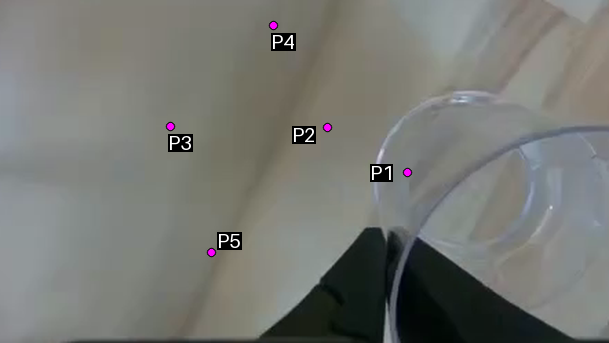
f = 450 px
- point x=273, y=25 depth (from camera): 180 mm
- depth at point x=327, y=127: 188 mm
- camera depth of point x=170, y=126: 192 mm
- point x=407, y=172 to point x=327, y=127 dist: 40 mm
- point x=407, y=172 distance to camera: 190 mm
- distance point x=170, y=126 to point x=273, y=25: 60 mm
